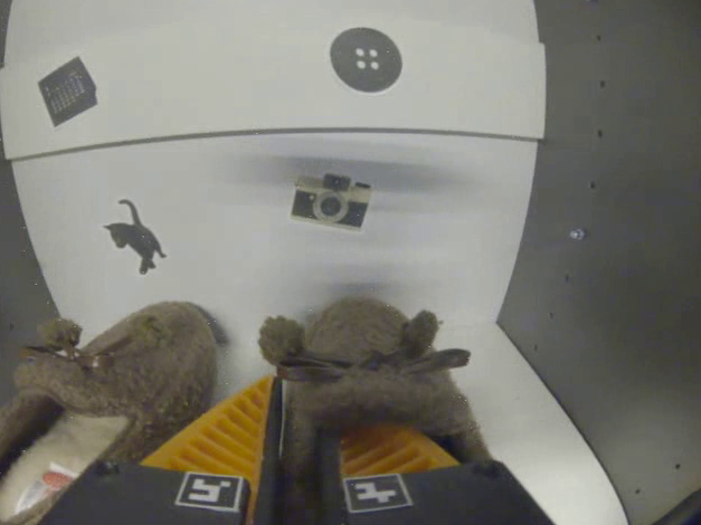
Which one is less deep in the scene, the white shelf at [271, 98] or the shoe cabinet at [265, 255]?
the white shelf
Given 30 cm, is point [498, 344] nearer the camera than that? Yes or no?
yes
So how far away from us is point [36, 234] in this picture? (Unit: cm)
about 16.9 cm
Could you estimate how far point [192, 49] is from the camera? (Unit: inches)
about 5.4 in
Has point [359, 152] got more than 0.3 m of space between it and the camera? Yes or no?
no
